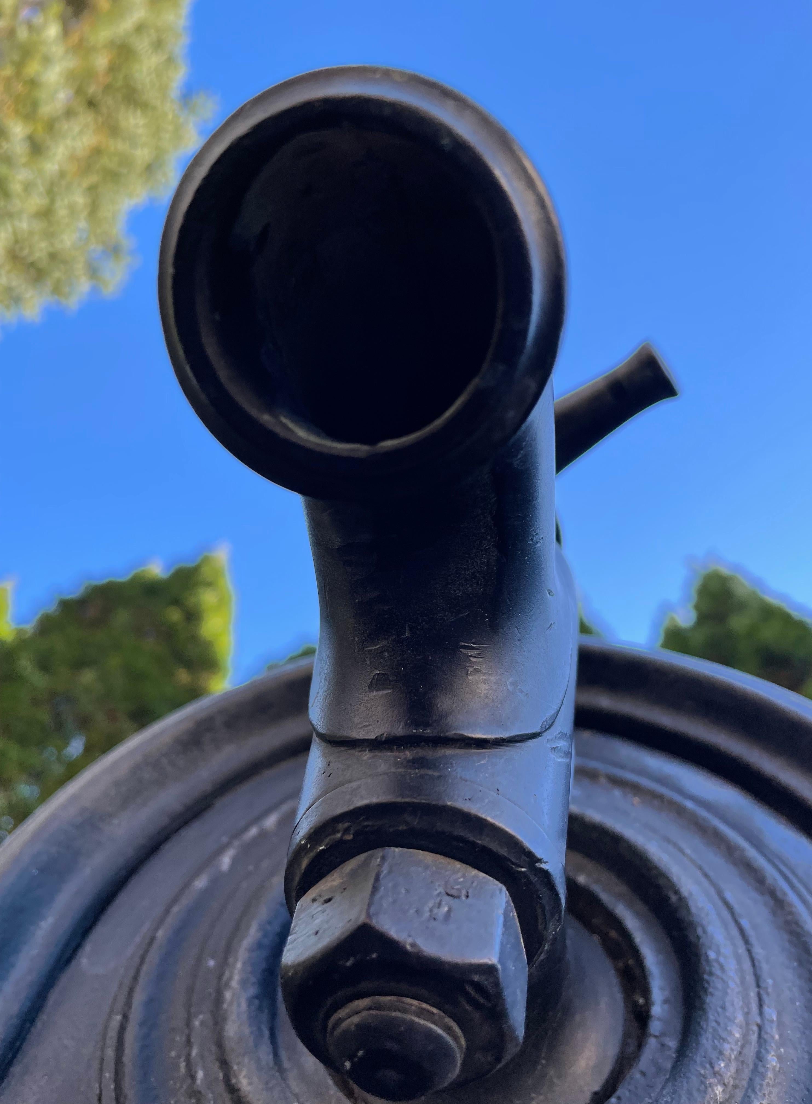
| the spout mouth rim - width | 4 cm |
| the hexagonal nut real width | 3 cm |
| the spout mouth rim camera range | 12 cm |
| the black spout opening seen at (361, 285) grasp width | 5 cm |
